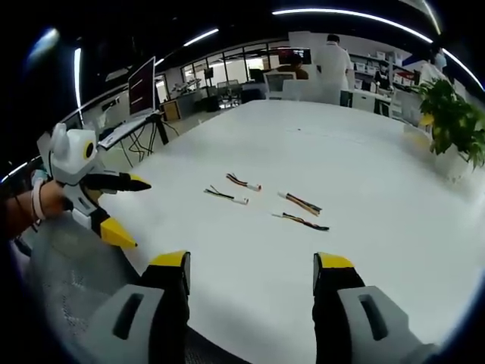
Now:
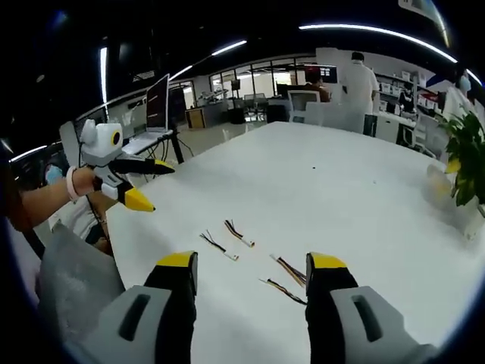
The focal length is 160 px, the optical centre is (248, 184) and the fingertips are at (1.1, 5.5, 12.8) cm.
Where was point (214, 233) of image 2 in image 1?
[219, 186]
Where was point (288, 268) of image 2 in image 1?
[299, 201]
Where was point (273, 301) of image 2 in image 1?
[290, 232]
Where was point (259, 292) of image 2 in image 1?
[274, 226]
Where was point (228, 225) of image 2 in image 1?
[231, 177]
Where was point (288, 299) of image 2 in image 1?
[305, 227]
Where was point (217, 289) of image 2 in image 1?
[232, 232]
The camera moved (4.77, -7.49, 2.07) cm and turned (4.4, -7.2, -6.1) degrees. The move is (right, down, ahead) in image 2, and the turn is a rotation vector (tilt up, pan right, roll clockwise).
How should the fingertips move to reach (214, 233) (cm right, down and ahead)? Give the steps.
In image 1: (219, 186)
Lens distortion: too large to triangulate
Depth by eye ~ 31.3 cm
Right of the camera ~ -6.8 cm
Down from the camera ~ 10.1 cm
From the fingertips = (right, down, depth) - fingertips = (-6.8, 10.1, 31.3) - (1.1, 5.5, 12.8) = (-7.9, 4.6, 18.5) cm
Between the fingers? no
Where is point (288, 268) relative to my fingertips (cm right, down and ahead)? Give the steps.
In image 1: (299, 201)
Lens distortion: too large to triangulate
Depth by eye ~ 23.1 cm
Right of the camera ~ 6.6 cm
Down from the camera ~ 13.6 cm
From the fingertips = (right, down, depth) - fingertips = (6.6, 13.6, 23.1) - (1.1, 5.5, 12.8) = (5.5, 8.1, 10.3) cm
Between the fingers? no
